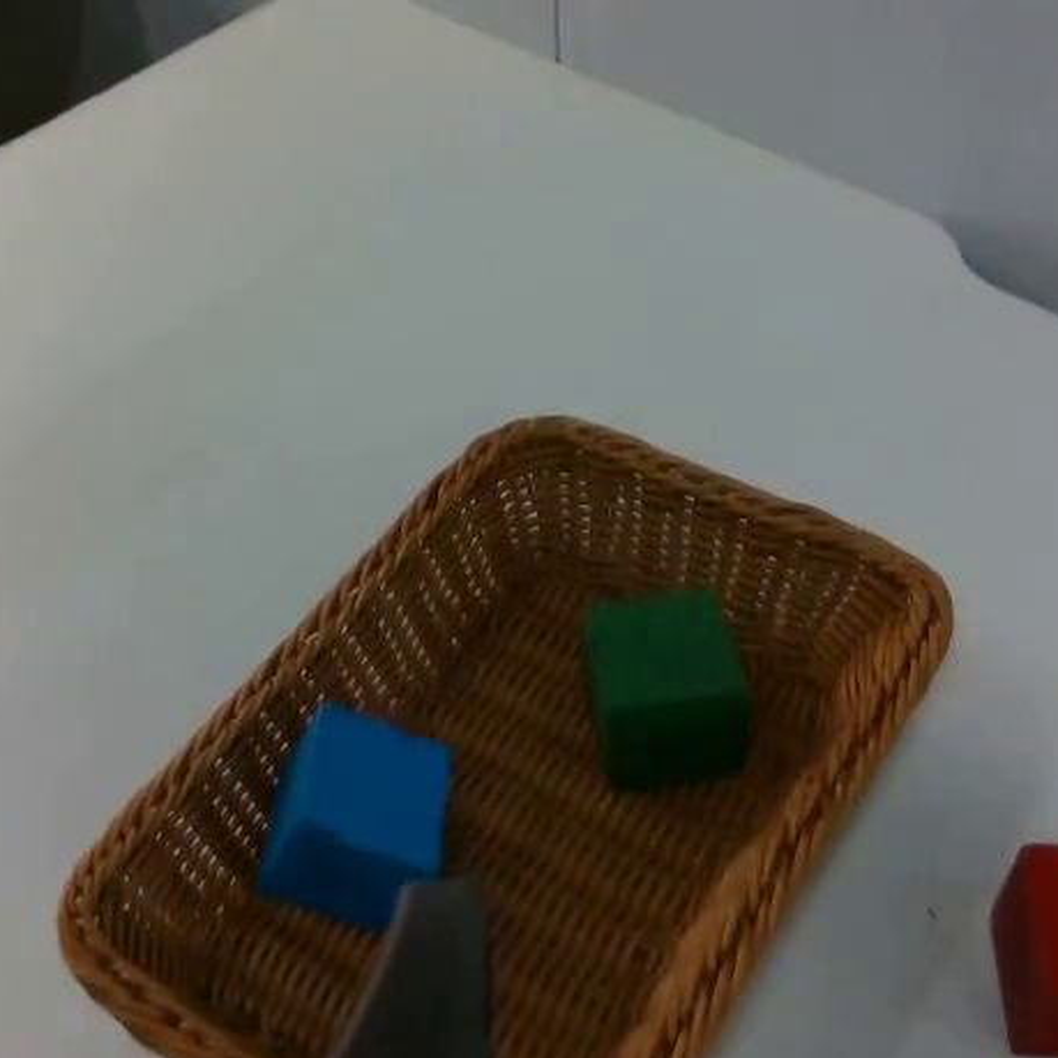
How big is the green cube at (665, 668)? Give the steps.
Real span ≈ 7.0 cm
Opposite edges: (654, 594), (683, 783)
Span in the image = √((683 - 654)² + (783 - 594)²) = 191 px
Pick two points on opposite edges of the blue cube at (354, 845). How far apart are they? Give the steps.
Real span ≈ 6.9 cm
Opposite edges: (331, 916), (393, 728)
Span in the image = √((393 - 331)² + (916 - 728)²) = 198 px
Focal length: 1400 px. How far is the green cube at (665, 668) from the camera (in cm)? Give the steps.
Depth = focal length · real span / span in the image = 1400 · 7.0 / 191 = 51.3 cm
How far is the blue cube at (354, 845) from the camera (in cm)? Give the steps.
Depth = focal length · real span / span in the image = 1400 · 6.9 / 198 = 48.8 cm
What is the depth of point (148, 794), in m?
0.479
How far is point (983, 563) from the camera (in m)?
0.586
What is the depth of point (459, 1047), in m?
0.089
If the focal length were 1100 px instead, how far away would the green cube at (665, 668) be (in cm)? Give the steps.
Depth = focal length · real span / span in the image = 1100 · 7.0 / 191 = 40.3 cm
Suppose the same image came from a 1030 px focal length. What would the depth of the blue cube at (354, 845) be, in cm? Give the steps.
Depth = focal length · real span / span in the image = 1030 · 6.9 / 198 = 35.9 cm
